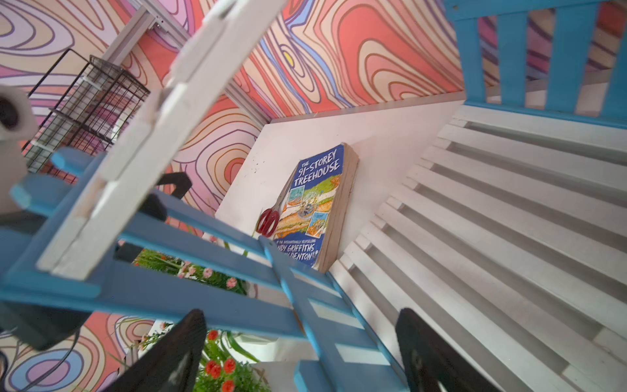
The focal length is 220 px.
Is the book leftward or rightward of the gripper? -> Right, judging by the image.
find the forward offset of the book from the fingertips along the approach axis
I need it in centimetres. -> Estimated 28 centimetres.
